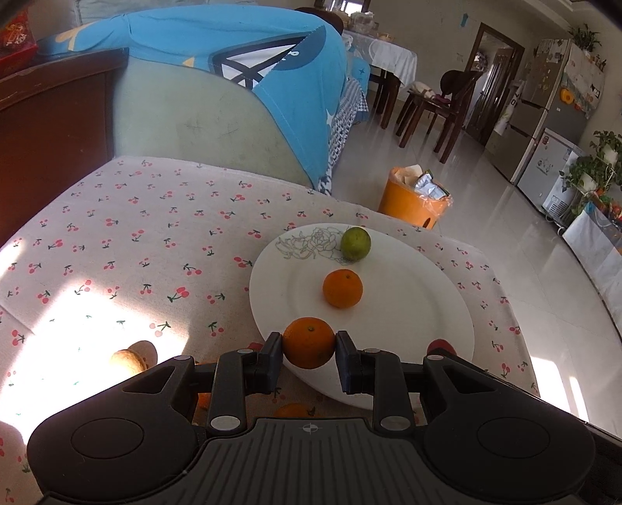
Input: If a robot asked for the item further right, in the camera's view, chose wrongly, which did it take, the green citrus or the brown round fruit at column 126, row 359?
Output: the brown round fruit
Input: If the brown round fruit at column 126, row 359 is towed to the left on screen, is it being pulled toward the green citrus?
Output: no
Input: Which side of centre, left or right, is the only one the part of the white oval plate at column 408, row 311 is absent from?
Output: left
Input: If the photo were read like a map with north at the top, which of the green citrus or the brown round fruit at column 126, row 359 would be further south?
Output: the brown round fruit
